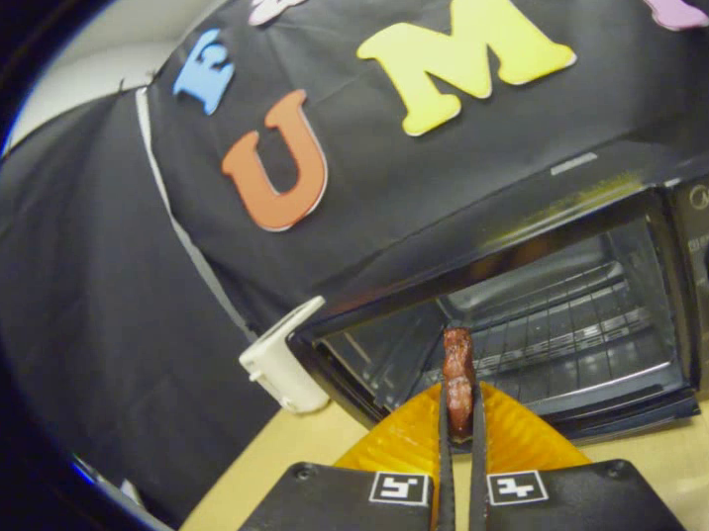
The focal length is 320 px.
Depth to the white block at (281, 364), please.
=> Approx. 514 millimeters
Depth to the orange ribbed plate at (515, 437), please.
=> Approx. 82 millimeters
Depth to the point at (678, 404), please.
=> Approx. 117 millimeters
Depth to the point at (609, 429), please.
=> Approx. 153 millimeters
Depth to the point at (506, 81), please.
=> Approx. 421 millimeters
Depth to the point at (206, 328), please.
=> Approx. 878 millimeters
